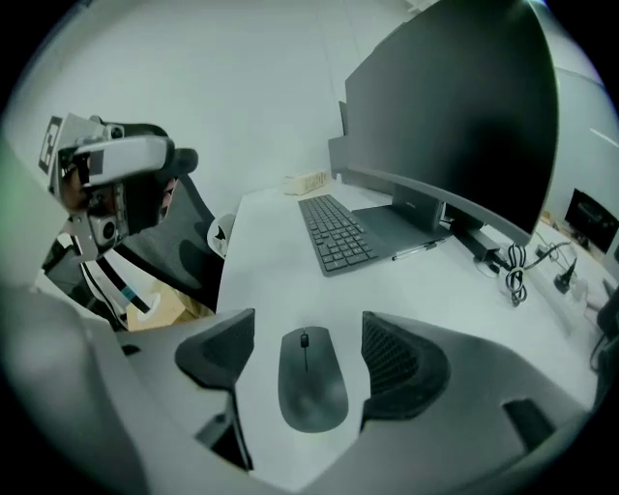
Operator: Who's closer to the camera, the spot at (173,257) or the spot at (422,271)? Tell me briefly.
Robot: the spot at (422,271)
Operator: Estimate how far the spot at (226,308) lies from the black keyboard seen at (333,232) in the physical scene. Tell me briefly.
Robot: 26.1 centimeters
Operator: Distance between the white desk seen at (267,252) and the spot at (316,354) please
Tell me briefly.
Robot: About 24.3 centimeters apart.
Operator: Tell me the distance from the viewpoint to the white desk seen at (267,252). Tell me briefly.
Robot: Estimated at 32.8 centimeters.
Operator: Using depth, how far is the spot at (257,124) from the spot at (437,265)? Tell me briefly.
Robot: Around 117.3 centimeters, point to point.
